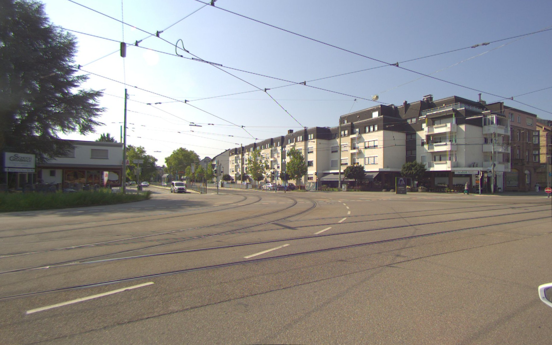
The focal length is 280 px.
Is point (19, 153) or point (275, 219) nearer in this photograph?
point (275, 219)

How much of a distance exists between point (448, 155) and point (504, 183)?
10.9m

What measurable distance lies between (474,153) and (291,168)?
2911 centimetres

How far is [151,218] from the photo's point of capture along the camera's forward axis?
11.3 m

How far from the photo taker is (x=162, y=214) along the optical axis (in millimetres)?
12622

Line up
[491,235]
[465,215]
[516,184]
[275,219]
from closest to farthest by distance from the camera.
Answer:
[491,235], [275,219], [465,215], [516,184]

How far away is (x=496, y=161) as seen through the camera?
146 ft

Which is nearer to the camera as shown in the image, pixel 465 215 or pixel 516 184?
pixel 465 215

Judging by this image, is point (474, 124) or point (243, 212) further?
point (474, 124)

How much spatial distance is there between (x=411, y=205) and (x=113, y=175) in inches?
1710

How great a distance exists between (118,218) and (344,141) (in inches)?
1912

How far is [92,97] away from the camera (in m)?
29.9

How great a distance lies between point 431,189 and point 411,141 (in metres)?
9.32

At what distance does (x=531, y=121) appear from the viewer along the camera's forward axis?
55.9 metres

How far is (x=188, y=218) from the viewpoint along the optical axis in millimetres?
11298

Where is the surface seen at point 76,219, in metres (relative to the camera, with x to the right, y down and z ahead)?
(-7.82, 1.69, 10.98)

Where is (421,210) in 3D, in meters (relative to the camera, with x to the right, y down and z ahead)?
(7.60, 1.82, 15.04)

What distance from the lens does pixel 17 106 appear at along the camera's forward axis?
74.1 ft

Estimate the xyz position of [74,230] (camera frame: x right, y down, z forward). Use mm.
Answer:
(-6198, 1640, 8620)

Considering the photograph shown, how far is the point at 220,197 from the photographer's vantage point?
2585 cm

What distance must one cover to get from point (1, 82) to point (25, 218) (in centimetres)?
1950

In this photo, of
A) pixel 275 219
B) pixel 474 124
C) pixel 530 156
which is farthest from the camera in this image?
pixel 530 156

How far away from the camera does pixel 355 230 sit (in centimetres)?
913
